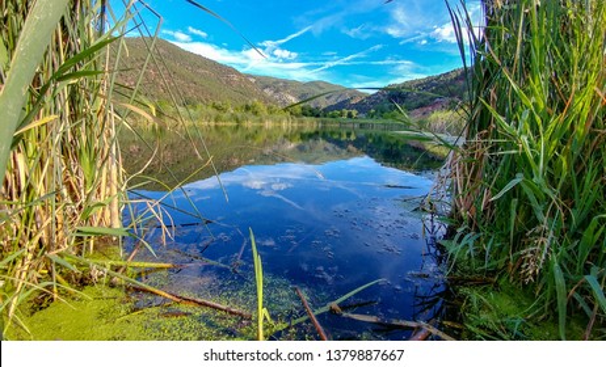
what is distance of the spot at (541, 89) to the camera
1) 1.26 m 2) 0.84 m 3) 2.82 m 4) 1.89 m
4
Depth to the dead stick in water at (193, 302), please.
1) 4.02 m 2) 16.60 m 3) 1.98 m 4) 8.17 m
3
The spot at (76, 189): more than 1 m from the lens or not?
1) Yes 2) No
1
Distance of the dead stick in water at (193, 302) relative to the spot at (58, 98)?
1) 0.39 m 2) 0.22 m 3) 0.69 m 4) 1.20 m
4
Does the gap between the lens and the spot at (58, 98) exceed 3 m?
1) Yes 2) No
2
I'd like the distance from the camera to the spot at (601, 64).
1) 1.21 m 2) 1.70 m
2
